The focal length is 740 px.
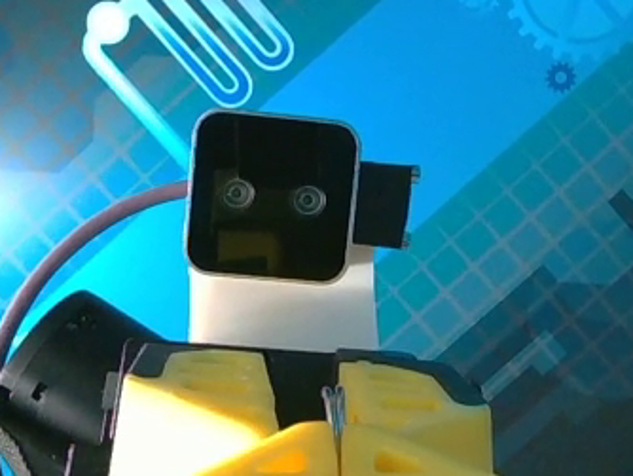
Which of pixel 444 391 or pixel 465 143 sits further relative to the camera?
pixel 465 143

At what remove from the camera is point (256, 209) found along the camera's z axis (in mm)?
193

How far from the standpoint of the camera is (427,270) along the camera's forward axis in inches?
29.14

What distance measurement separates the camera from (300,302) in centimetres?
20.1

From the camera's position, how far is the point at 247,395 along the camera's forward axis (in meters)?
0.13

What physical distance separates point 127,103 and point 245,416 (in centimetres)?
64.7

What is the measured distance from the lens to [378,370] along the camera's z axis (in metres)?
0.16

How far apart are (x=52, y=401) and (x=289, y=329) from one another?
9.6 centimetres

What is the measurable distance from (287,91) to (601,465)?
1.618 feet

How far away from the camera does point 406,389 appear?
0.15 meters

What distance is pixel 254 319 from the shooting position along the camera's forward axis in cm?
20.2

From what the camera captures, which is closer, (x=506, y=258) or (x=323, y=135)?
(x=323, y=135)

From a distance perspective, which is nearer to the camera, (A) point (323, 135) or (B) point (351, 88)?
(A) point (323, 135)

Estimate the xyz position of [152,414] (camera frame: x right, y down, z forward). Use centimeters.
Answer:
(-2.6, 2.8, 12.0)

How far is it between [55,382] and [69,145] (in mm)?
515

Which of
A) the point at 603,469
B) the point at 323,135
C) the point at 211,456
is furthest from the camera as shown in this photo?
the point at 603,469

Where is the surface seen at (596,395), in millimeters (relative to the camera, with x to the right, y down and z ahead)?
(283, 158, 754)

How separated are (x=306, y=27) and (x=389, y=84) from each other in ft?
0.32

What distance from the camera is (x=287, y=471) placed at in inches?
3.19

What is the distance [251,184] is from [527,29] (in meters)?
0.60

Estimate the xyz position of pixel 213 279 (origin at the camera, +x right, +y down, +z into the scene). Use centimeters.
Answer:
(-2.8, 1.1, 20.1)

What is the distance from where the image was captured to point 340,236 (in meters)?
0.20

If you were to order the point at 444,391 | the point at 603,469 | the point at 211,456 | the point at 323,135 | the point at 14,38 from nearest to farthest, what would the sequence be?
the point at 211,456 → the point at 444,391 → the point at 323,135 → the point at 14,38 → the point at 603,469
